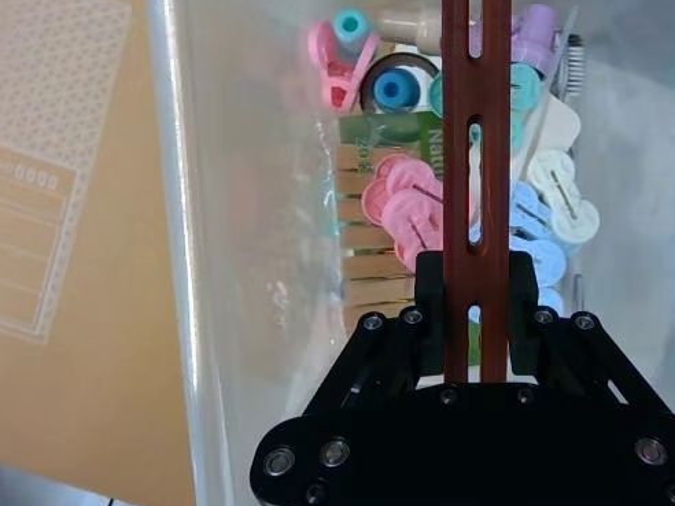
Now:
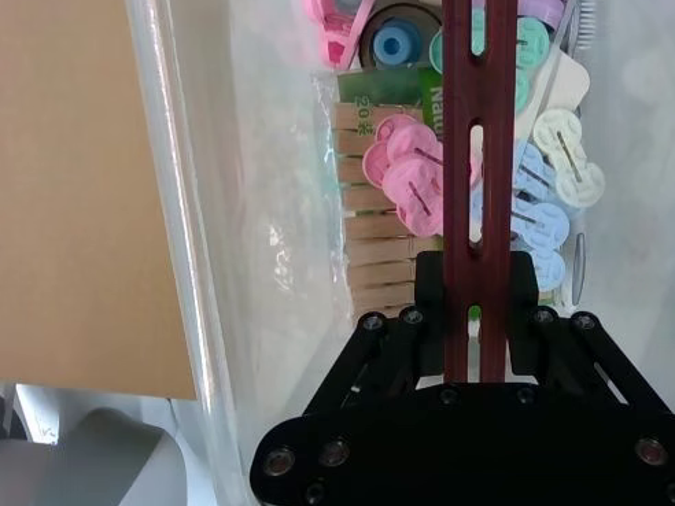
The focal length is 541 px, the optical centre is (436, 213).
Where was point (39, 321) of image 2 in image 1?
[63, 404]
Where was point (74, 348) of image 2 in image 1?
[81, 438]
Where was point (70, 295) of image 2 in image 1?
[107, 384]
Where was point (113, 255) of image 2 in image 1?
[164, 354]
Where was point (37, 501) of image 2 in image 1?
out of view
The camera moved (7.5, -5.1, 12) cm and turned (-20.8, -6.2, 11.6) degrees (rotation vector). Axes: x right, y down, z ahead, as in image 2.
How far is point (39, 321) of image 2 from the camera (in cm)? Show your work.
In image 1: (63, 404)
Lens distortion: small
Corrected for the turn = (63, 404) rotated by (20.8, 6.2, -11.6) degrees = (188, 252)
Disparity in x = 188 - 39 = 149 px
Pixels from centre = 188 - 436 = -248 px
Depth = (focal length * move right - pixels from centre * move ahead) / disparity = (541 * 7.5 - (-248) * 12) / 149 = (4057.5 - (-2976)) / 149 = 7033.5 / 149 = 47.2 cm
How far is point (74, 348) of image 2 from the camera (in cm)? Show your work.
In image 1: (81, 438)
Lens distortion: small
Corrected for the turn = (81, 438) rotated by (20.8, 6.2, -11.6) degrees = (213, 275)
Disparity in x = 213 - 74 = 139 px
Pixels from centre = 213 - 436 = -223 px
Depth = (focal length * move right - pixels from centre * move ahead) / disparity = (541 * 7.5 - (-223) * 12) / 139 = (4057.5 - (-2676)) / 139 = 6733.5 / 139 = 48.4 cm
